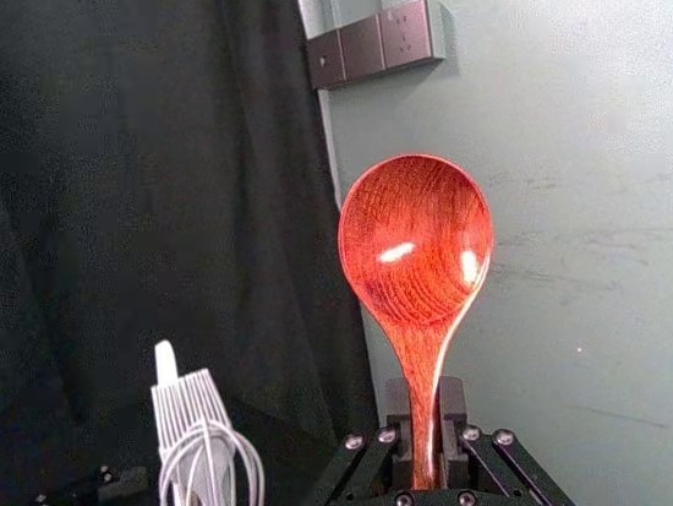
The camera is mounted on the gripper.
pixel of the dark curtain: [148, 163]
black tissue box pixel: Can't see any black tissue box.
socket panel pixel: [373, 44]
